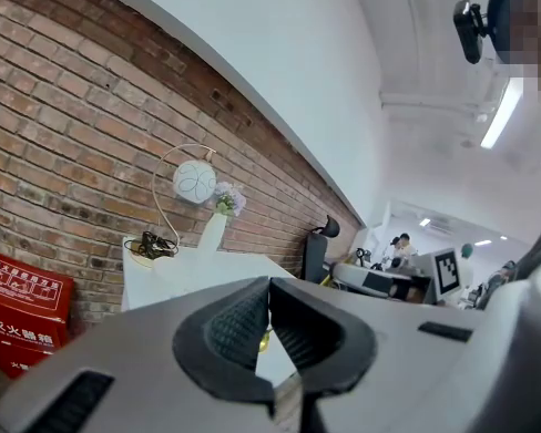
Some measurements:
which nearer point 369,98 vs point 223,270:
point 223,270
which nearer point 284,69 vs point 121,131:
point 121,131
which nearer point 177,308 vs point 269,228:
point 177,308
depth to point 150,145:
0.462 meters
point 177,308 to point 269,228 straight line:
1.007 meters
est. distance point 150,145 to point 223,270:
0.551 meters
